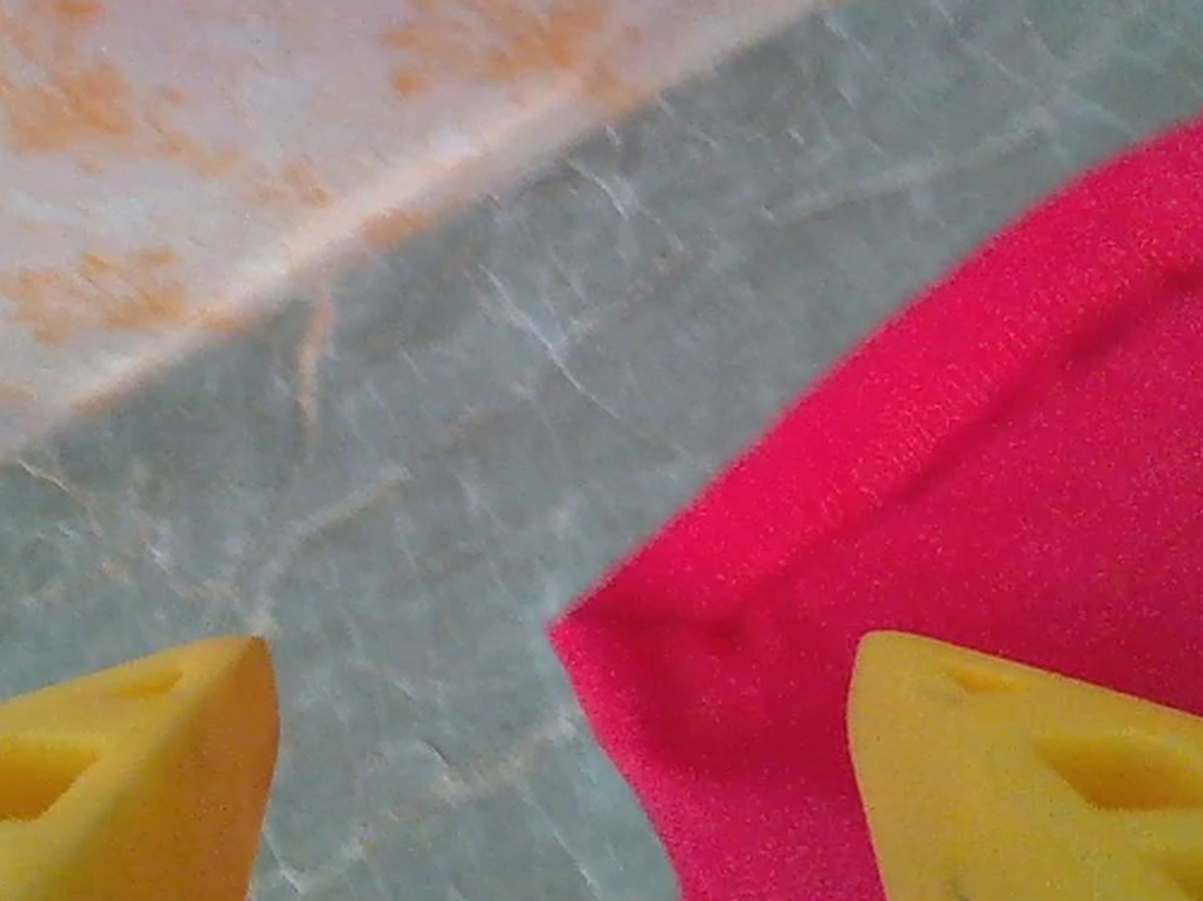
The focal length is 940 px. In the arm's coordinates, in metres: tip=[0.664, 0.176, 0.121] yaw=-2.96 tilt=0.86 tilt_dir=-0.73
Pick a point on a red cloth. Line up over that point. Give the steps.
Red cloth: pixel (1058, 475)
Where the gripper would land: (848, 604)
Gap right in the image: about 0.035 m
Gap up in the image: about 0.022 m
Image right, in the arm's axes = (cos(yaw), sin(yaw)) = (cos(-2.96), sin(-2.96)) = (-0.984, -0.181)
Image up, in the arm's axes = (-sin(yaw), cos(yaw)) = (0.181, -0.984)
Move = gap right * image right + gap up * image up = 0.035 * (-0.984, -0.181) + 0.022 * (0.181, -0.984) = (-0.030, -0.028) m
Target = tip + move = (0.664, 0.176) + (-0.030, -0.028) = (0.634, 0.148) m
Distance to move = sqrt((-0.030)^2 + (-0.028)^2) = 0.041 m
Lined up to begin with (within 0.02 m)? 0.041 >= 0.02, so no
